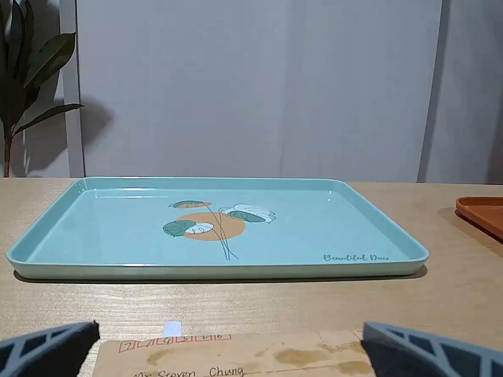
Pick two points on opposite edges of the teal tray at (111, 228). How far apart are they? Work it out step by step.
Real span ≈ 34.5 cm
Edges: (28, 228), (401, 228)
Span in pixels = 401 - 28 = 373 px
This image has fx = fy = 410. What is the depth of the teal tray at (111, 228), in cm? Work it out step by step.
Depth = focal length * real span / span in pixels = 410 * 34.5 / 373 = 37.9 cm
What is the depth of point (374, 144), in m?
1.520
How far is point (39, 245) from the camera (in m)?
0.351
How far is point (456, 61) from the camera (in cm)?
163.1
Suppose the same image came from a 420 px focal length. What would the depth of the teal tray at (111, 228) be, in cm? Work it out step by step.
Depth = focal length * real span / span in pixels = 420 * 34.5 / 373 = 38.8 cm
